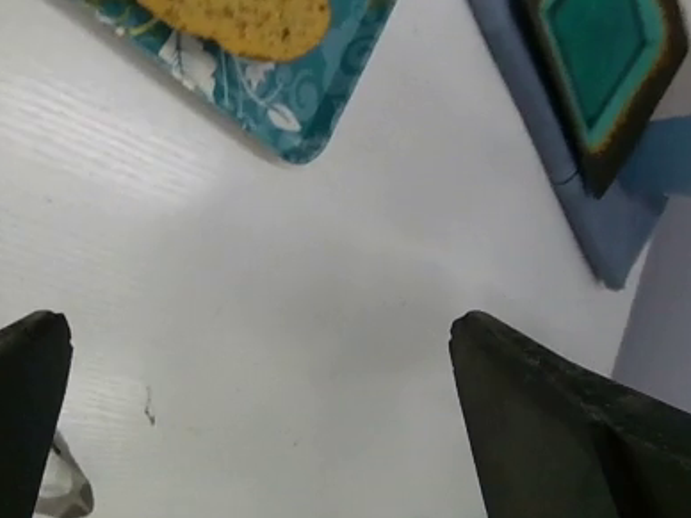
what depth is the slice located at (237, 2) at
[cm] 32.8 cm.
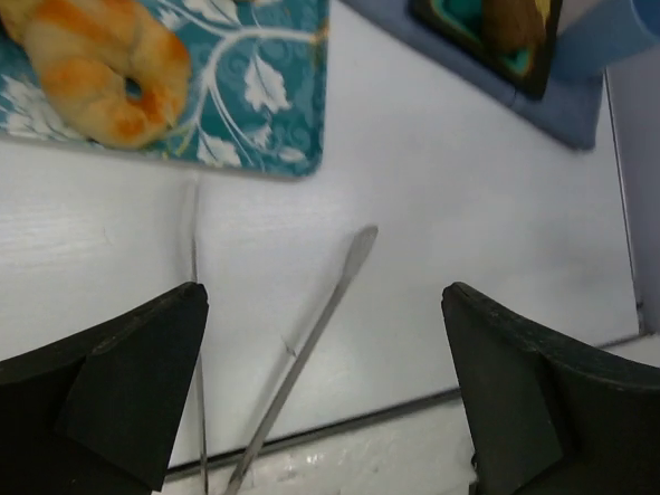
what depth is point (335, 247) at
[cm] 42.2 cm.
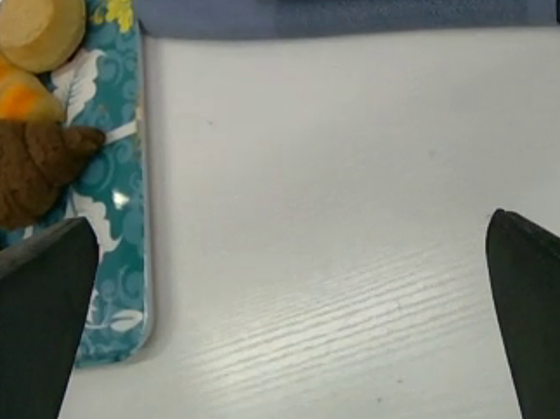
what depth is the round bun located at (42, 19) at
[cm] 44.2 cm.
